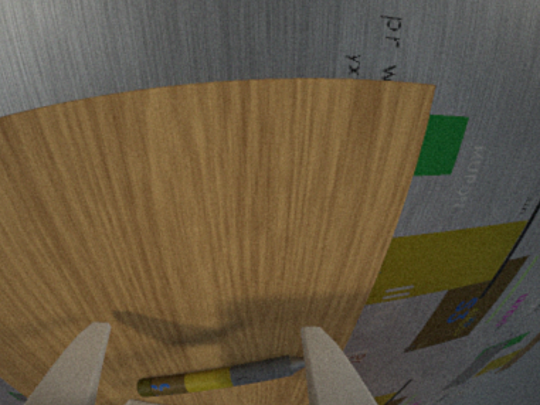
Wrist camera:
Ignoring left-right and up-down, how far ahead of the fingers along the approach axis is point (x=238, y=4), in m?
0.010 m
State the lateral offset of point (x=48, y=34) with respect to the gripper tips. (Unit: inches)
1.2 in left
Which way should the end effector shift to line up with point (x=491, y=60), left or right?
Right
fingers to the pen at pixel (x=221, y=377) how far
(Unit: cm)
5.3 cm
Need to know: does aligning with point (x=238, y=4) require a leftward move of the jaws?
No
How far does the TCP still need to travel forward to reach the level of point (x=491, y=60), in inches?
0.6 in
